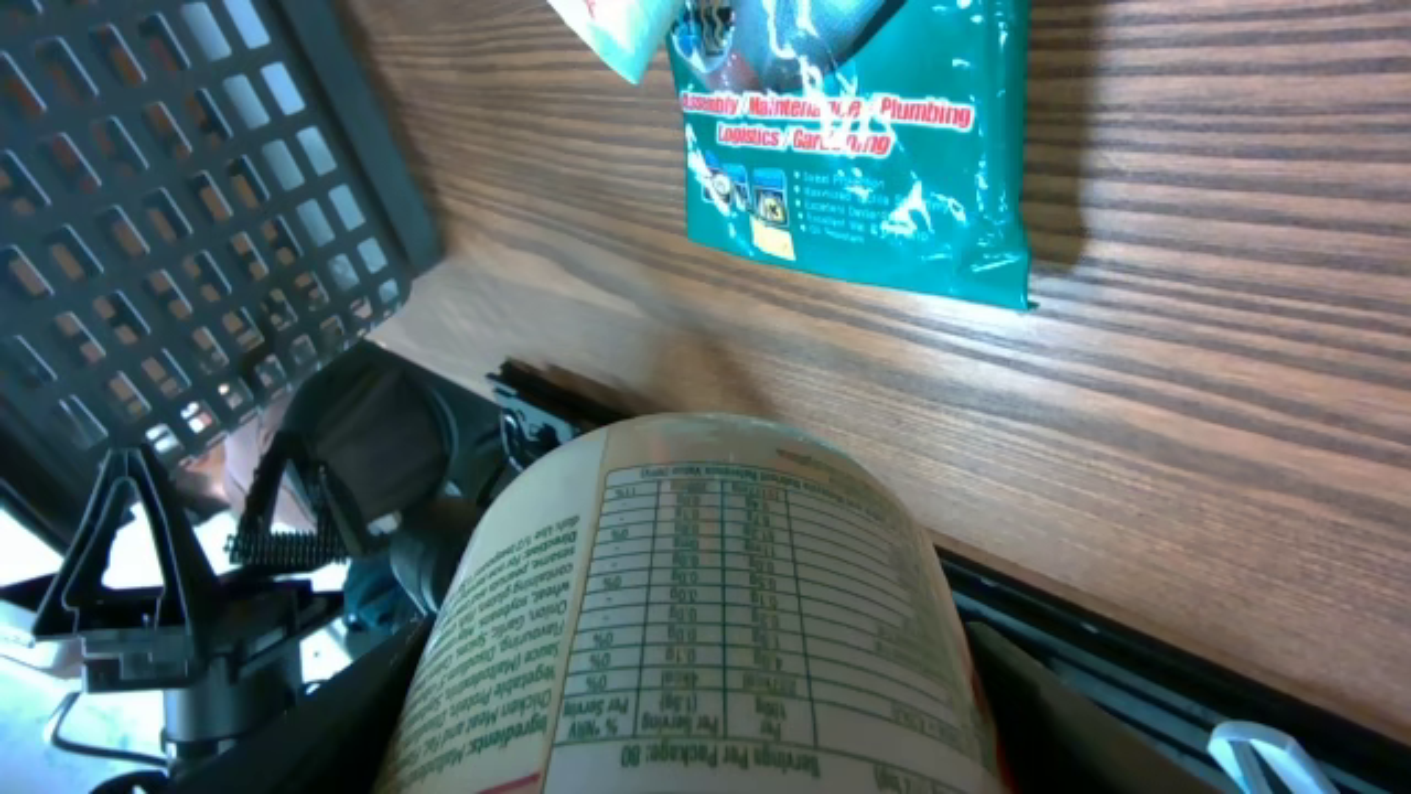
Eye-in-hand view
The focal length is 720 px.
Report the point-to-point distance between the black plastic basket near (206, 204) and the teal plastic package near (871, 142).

36.3 cm

